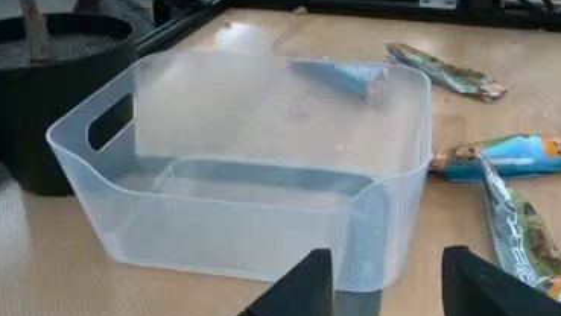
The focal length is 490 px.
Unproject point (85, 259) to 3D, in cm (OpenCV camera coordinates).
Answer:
(-11.3, 6.0, 30.1)

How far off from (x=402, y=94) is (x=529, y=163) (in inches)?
4.19

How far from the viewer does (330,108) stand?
360mm

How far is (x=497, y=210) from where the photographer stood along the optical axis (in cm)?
27.6

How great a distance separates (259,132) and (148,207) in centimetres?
14.1

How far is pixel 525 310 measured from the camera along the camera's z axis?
2.77 inches

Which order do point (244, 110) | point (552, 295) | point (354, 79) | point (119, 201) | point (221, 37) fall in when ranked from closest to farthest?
point (552, 295)
point (119, 201)
point (354, 79)
point (244, 110)
point (221, 37)

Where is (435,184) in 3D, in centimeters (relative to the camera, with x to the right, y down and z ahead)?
(11.2, 1.9, 34.3)

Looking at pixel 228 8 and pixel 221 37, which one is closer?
pixel 221 37

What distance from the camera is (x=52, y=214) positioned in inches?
13.38

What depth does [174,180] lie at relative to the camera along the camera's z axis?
0.37m

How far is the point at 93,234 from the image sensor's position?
0.32m

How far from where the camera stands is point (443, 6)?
25.99 inches

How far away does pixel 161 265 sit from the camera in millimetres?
287

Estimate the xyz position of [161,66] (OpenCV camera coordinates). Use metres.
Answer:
(-0.082, -0.064, 0.359)

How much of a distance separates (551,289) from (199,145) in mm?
267

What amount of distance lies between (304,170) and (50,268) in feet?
0.57

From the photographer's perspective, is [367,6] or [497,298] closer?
[497,298]

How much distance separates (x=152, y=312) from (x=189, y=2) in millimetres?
519

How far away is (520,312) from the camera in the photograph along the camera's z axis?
0.07 metres

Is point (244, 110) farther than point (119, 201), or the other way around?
point (244, 110)

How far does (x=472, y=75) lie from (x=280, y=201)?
0.897 ft

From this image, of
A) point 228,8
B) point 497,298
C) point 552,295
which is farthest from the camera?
point 228,8
